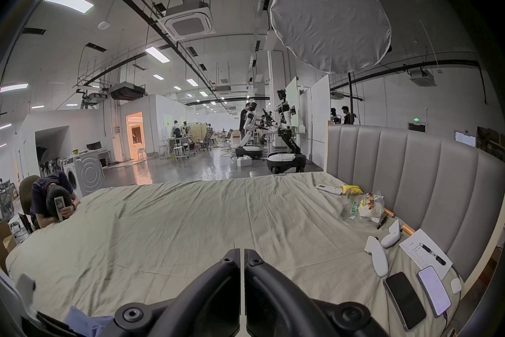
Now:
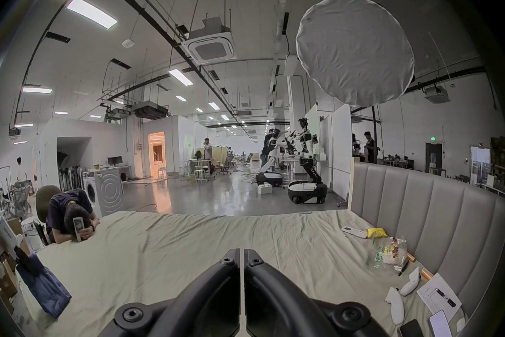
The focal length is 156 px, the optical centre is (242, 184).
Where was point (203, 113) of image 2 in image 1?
[181, 90]
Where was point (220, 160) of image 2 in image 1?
[200, 137]
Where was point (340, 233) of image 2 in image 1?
[314, 190]
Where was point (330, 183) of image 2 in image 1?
[310, 154]
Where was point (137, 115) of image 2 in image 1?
[114, 98]
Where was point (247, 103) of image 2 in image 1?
[226, 79]
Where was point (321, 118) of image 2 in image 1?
[301, 92]
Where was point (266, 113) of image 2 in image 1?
[246, 89]
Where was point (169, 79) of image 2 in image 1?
[146, 58]
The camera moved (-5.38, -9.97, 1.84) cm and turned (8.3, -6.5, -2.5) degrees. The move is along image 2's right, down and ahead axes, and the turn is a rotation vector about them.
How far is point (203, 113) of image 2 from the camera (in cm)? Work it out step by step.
In image 1: (181, 90)
Lens distortion: too large to triangulate
Depth: about 735.3 cm
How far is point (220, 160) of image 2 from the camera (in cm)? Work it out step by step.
In image 1: (200, 137)
Lens distortion: small
Corrected for the turn = (200, 137) rotated by (-8.3, 6.5, 2.5) degrees = (221, 160)
Shift in x = 221 - 220 = 1 px, too small to triangulate
Depth: about 687.2 cm
